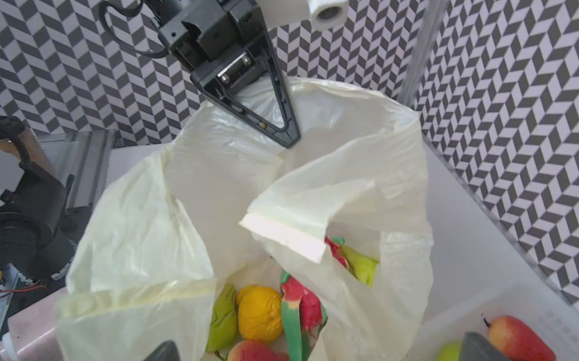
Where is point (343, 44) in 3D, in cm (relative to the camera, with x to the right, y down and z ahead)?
(13.1, -29.8, 70.7)

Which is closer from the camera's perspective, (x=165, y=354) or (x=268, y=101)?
(x=165, y=354)

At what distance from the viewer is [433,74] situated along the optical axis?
0.721m

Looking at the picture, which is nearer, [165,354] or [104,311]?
[165,354]

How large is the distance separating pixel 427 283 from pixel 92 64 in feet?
2.206

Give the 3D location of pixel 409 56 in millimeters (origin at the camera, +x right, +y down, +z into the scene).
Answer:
(310, -297, 765)

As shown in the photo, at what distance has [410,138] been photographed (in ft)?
0.626

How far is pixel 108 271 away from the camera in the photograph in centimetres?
14.8

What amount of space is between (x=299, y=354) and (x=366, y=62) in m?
0.640

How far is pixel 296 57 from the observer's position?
2.298 feet

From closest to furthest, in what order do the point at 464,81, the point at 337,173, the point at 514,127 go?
1. the point at 337,173
2. the point at 514,127
3. the point at 464,81

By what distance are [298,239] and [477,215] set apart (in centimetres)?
59.2

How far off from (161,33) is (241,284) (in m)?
0.339

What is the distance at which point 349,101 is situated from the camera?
0.220 meters

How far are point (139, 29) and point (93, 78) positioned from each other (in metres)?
0.134

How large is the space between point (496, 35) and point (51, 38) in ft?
2.635

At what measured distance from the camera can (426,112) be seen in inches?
30.02

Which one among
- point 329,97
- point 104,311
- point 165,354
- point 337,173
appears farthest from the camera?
point 329,97

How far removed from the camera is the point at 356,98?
0.216 metres

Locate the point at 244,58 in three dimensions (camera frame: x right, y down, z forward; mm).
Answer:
(-32, -86, 232)

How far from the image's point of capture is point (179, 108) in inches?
27.70

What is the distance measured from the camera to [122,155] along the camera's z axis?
0.651 m
